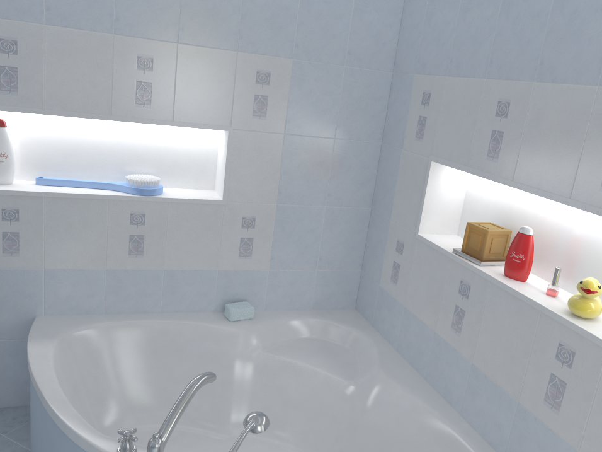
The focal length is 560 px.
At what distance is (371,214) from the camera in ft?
9.27

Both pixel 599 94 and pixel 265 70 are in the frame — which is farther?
pixel 265 70

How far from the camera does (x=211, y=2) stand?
2.32 m

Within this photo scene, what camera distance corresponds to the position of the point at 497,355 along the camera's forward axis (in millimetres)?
1912

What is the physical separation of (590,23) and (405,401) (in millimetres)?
1461

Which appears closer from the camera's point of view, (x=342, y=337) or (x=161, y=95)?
(x=161, y=95)

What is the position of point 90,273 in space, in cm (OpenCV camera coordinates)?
(-93, 21, 247)

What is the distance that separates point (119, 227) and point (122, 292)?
1.00 feet

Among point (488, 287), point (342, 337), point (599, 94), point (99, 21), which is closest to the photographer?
point (599, 94)

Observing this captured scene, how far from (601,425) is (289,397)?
4.40ft

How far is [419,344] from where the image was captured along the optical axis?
7.78 ft

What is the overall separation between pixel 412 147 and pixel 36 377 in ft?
5.78

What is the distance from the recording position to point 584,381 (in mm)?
1569

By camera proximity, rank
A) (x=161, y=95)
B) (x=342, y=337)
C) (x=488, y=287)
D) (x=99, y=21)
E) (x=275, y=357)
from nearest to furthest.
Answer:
(x=488, y=287), (x=99, y=21), (x=161, y=95), (x=275, y=357), (x=342, y=337)

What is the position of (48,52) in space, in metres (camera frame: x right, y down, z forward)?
(-0.99, -0.68, 2.18)

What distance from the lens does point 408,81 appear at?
252cm

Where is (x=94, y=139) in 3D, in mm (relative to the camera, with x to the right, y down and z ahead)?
(-927, -387, 2503)

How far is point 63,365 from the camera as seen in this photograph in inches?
89.0

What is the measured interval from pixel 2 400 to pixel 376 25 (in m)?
2.41

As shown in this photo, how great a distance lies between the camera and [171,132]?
2.60 metres

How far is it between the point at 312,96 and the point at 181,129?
2.06 ft

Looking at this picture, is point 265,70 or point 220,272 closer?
point 265,70

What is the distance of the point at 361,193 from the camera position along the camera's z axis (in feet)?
9.16
